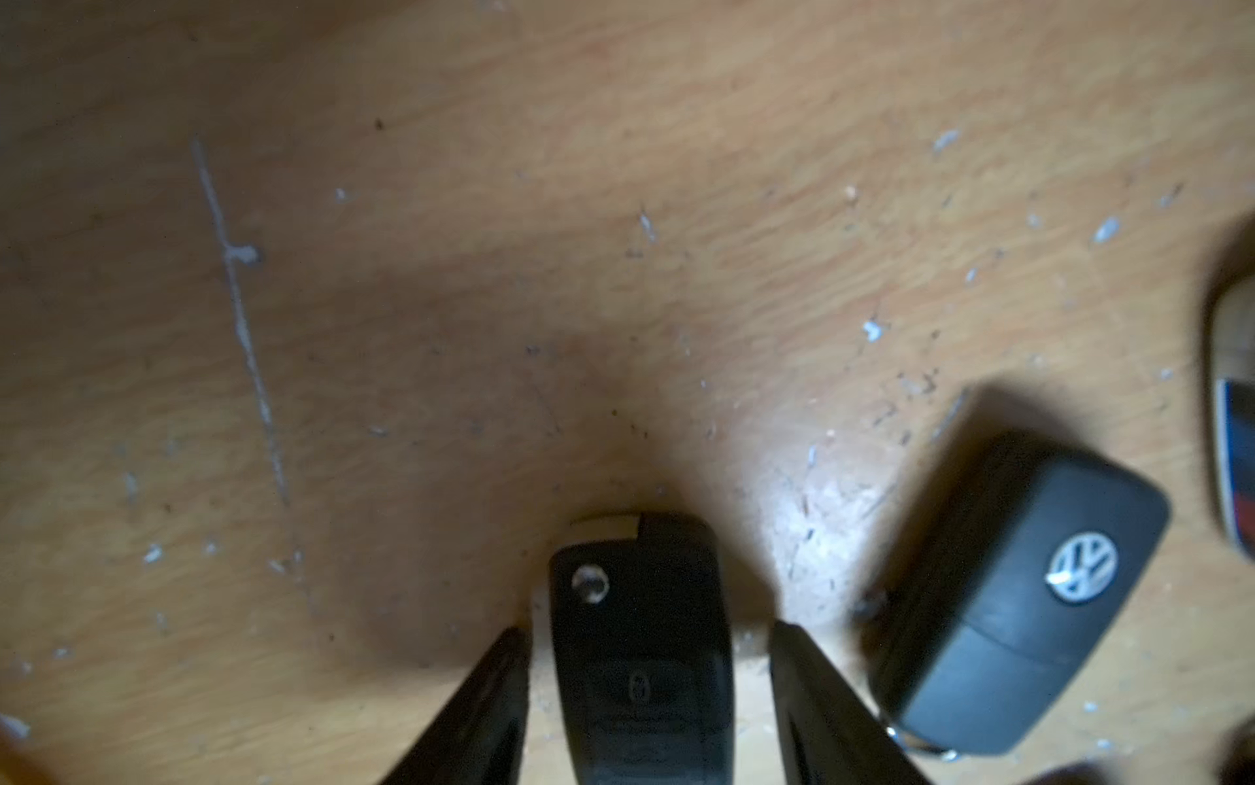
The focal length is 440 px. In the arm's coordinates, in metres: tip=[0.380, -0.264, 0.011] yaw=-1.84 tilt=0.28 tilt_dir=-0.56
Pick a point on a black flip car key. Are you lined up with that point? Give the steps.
Black flip car key: at (641, 651)
Where the gripper would land: (643, 645)
Offset right in the image ~ -0.002 m
Offset up in the image ~ 0.014 m
Image right, in the arm's axes = (cos(yaw), sin(yaw)) = (cos(-1.84), sin(-1.84)) = (-0.266, -0.964)
Image up, in the arm's axes = (-sin(yaw), cos(yaw)) = (0.964, -0.266)
Move = offset right * image right + offset up * image up = -0.002 * (-0.266, -0.964) + 0.014 * (0.964, -0.266) = (0.014, -0.002) m
Target = tip + move = (0.380, -0.264) + (0.014, -0.002) = (0.394, -0.266) m
Distance to move = sqrt(0.014**2 + (-0.002)**2) = 0.014 m
Lined up (within 0.02 m)? 0.014 < 0.02, so yes
